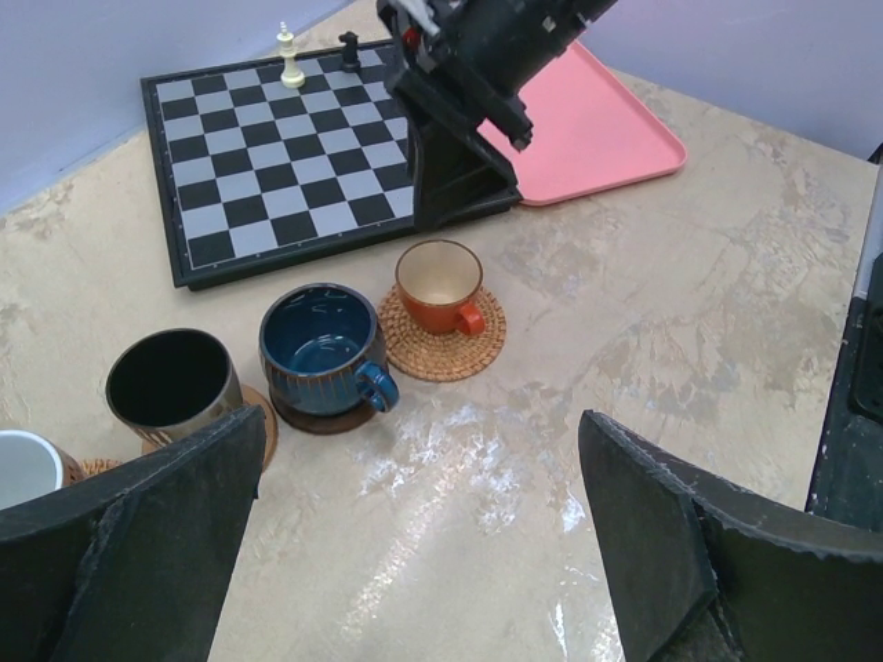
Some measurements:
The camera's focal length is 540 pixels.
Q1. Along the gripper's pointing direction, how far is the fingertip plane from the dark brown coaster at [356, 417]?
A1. Around 13.6 cm to go.

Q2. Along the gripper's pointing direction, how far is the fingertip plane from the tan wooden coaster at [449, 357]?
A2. Around 18.8 cm to go.

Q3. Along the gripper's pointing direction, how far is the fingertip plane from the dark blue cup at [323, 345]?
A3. Around 18.8 cm to go.

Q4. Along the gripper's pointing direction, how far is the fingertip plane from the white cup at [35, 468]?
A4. Around 5.9 cm to go.

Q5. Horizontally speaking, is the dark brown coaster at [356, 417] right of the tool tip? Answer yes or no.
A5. no

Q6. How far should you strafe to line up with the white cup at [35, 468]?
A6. Roughly 21.7 cm to the left for the white cup at [35, 468].

